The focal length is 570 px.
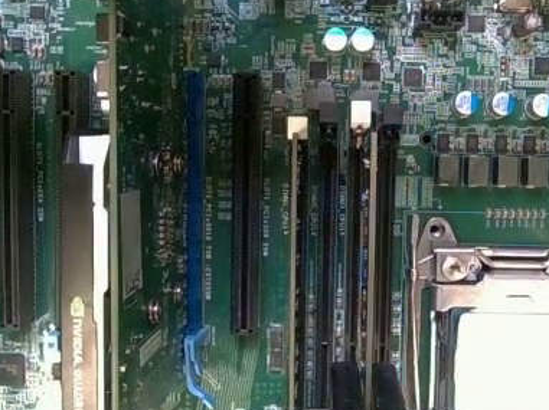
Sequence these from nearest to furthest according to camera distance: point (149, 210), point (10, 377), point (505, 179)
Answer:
point (149, 210), point (505, 179), point (10, 377)

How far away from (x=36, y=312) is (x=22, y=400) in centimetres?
3.4

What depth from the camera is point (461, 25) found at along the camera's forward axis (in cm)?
18.3

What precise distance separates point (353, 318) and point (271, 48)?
0.328ft

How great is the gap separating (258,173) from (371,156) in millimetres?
41

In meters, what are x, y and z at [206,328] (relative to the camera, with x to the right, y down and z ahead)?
(-0.024, 0.045, 0.208)

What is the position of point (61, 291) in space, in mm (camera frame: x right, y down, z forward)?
(-50, 21, 139)

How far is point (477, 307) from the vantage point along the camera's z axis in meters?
0.194

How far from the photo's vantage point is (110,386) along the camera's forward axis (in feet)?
0.457

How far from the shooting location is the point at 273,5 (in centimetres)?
19.9

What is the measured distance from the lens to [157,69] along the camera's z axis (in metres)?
0.161

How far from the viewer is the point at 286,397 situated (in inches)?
8.18

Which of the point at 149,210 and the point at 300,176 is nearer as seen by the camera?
the point at 149,210

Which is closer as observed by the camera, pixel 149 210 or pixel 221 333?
pixel 149 210

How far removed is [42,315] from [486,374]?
161mm

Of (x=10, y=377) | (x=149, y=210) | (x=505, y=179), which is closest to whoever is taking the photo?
(x=149, y=210)

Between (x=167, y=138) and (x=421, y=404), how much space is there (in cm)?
12.7

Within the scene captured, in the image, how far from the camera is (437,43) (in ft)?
0.640

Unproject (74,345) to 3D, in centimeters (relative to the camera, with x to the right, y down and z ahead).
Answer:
(-4.7, 3.4, 13.9)

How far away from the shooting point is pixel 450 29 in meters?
0.189

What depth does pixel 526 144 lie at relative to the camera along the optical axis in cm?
19.3

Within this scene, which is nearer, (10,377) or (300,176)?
(300,176)

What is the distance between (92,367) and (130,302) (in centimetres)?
1.7
